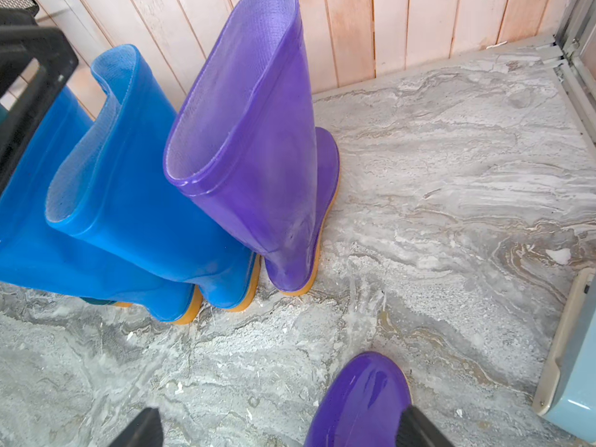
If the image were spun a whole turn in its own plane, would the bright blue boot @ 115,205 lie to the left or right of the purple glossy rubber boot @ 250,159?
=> left
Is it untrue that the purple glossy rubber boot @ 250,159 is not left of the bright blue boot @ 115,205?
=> no
